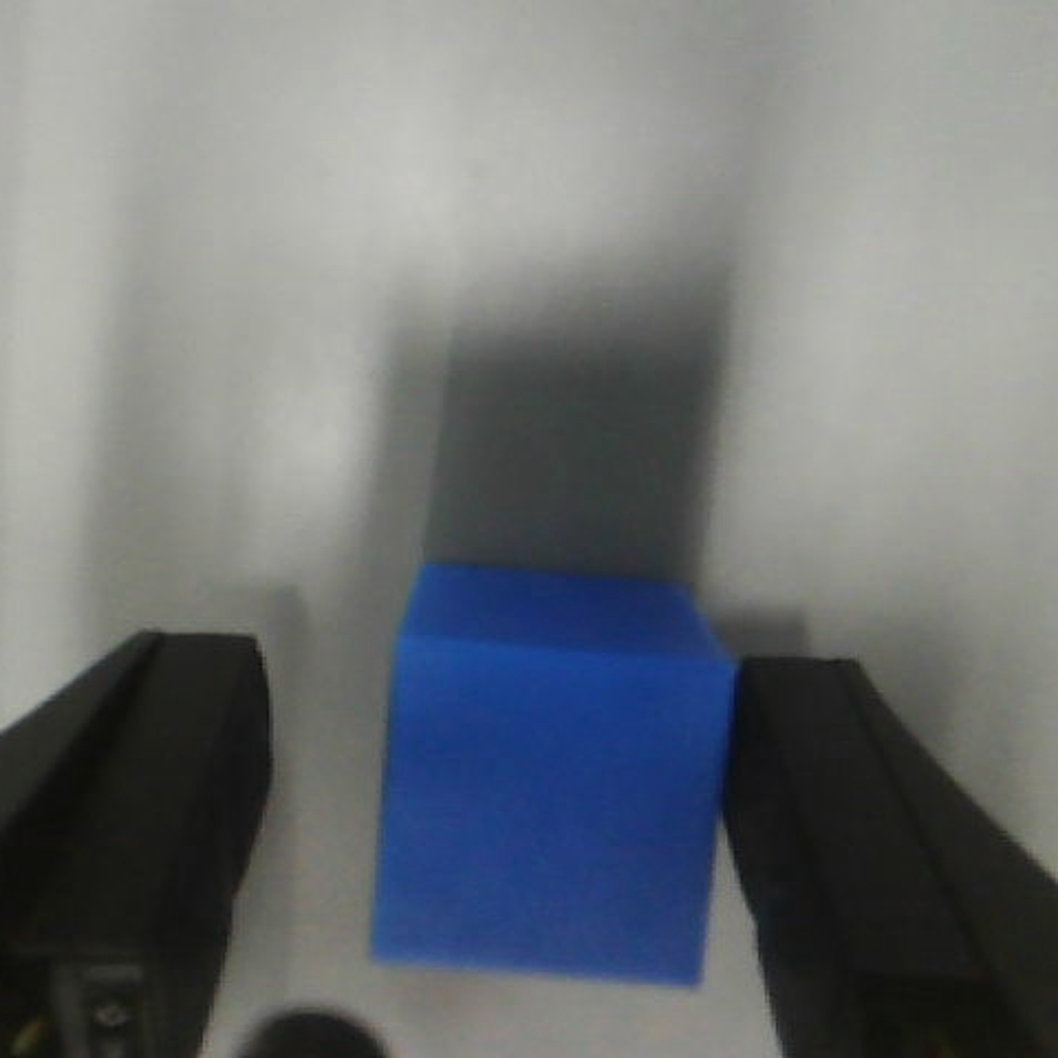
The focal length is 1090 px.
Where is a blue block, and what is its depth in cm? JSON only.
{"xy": [563, 706], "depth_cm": 11.1}
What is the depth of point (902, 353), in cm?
14.1
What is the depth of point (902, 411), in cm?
14.2
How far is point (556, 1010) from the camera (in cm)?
15.5
